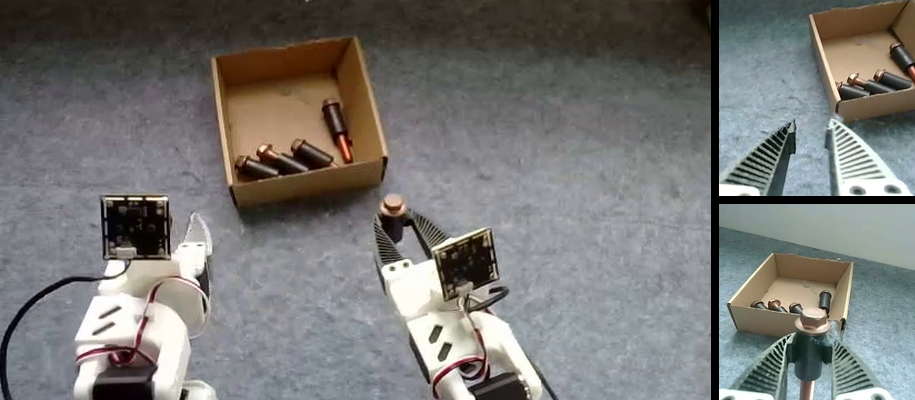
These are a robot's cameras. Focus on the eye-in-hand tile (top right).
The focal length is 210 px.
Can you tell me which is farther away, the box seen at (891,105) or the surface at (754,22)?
the surface at (754,22)
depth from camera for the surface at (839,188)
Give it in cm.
around 7.8 cm
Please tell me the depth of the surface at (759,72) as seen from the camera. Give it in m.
around 0.298 m
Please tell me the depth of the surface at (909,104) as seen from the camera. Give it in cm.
around 24.0 cm
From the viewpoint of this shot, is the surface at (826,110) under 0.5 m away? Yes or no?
yes
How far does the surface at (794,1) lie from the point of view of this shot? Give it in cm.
around 40.0 cm
